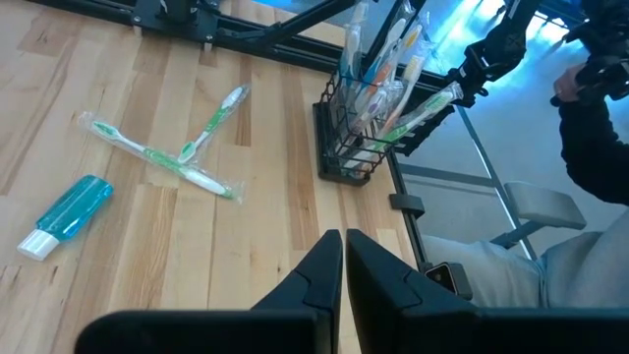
the blue mouthwash bottle near (75, 206) - width (cm): 3
farthest of the blue mouthwash bottle near (75, 206) and the small black holder near (352, 151): small black holder
the toothbrush near (230, 103) distance to camera (cm): 48
